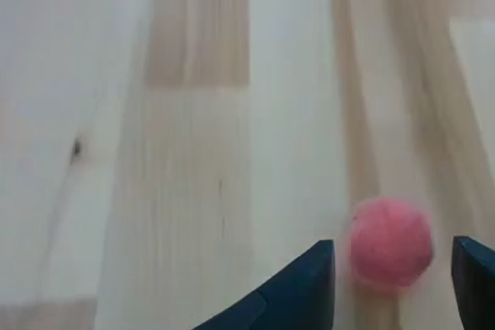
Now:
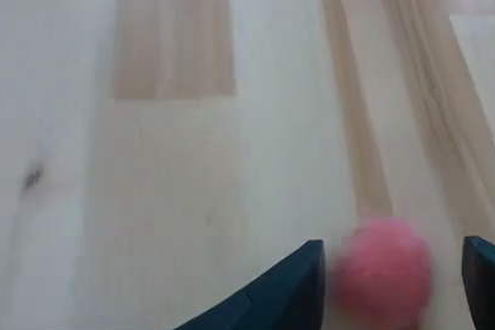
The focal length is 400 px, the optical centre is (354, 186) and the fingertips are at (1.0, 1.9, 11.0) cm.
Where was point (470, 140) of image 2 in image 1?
[459, 137]
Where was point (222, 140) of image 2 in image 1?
[234, 127]
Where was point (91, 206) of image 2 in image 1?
[122, 179]
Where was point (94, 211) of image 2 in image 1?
[123, 183]
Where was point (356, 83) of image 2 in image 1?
[356, 81]
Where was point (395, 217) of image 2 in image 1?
[389, 198]
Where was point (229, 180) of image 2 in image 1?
[239, 163]
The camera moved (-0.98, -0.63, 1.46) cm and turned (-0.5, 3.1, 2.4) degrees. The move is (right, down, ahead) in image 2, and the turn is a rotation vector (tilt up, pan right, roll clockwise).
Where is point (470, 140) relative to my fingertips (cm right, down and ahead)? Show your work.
Same point in image 1: (459, 137)
Lens distortion: small
Without the rotation = (459, 137) rotated by (0.5, -3.1, -2.4) degrees = (434, 130)
Shift in x = 434 - 470 = -36 px
Pixels from centre = 434 - 354 = 80 px
Depth = (focal length * move right - pixels from centre * move ahead) / shift = (400 * (-0.98) - 80 * 1.46) / (-36) = (-392 - 116.8) / (-36) = -508.8 / (-36) = 14.1 cm
Right of the camera = (x - centre x) * depth / focal length = (470 - 354) * 14.1 / 400 = 4.1 cm
Down from the camera = (y - centre y) * depth / focal length = (140 - 186) * 14.1 / 400 = -1.6 cm
Offset = (right, down, depth) - fingertips = (4.1, -1.6, 14.1) - (1.0, 1.9, 11.0) = (3.1, -3.5, 3.1) cm
If I closed now, would that point be between the fingertips? no
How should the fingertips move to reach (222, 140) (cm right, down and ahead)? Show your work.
Same point in image 1: (234, 127)
Lens distortion: small
Without the rotation = (234, 127) rotated by (0.5, -3.1, -2.4) degrees = (207, 128)
Shift in x = 207 - 222 = -15 px
Pixels from centre = 207 - 354 = -147 px
Depth = (focal length * move right - pixels from centre * move ahead) / shift = (400 * (-0.98) - (-147) * 1.46) / (-15) = (-392 - (-214.62)) / (-15) = -177.38 / (-15) = 11.8 cm
Right of the camera = (x - centre x) * depth / focal length = (222 - 354) * 11.8 / 400 = -3.9 cm
Down from the camera = (y - centre y) * depth / focal length = (140 - 186) * 11.8 / 400 = -1.4 cm
Offset = (right, down, depth) - fingertips = (-3.9, -1.4, 11.8) - (1.0, 1.9, 11.0) = (-4.9, -3.3, 0.8) cm
If I closed now, would that point be between the fingertips? no
